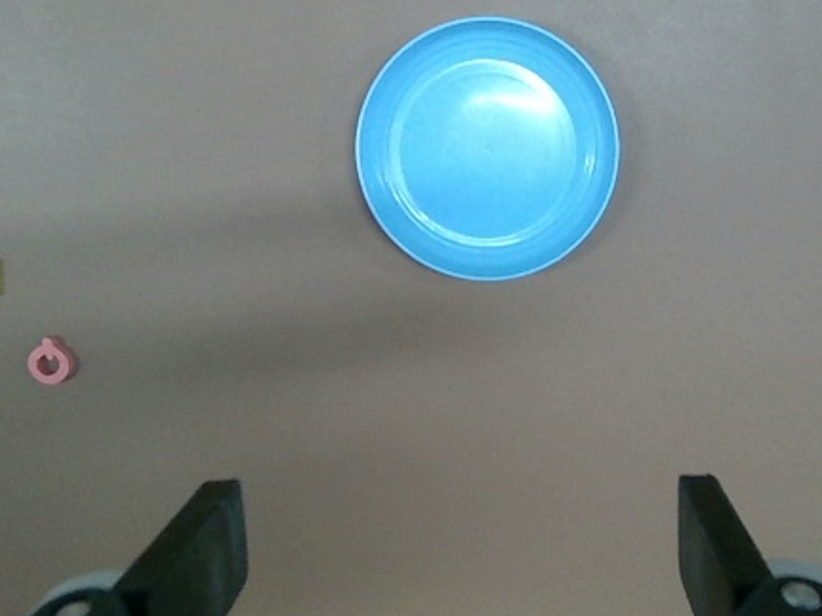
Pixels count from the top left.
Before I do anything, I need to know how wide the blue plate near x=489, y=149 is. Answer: 19.9 centimetres
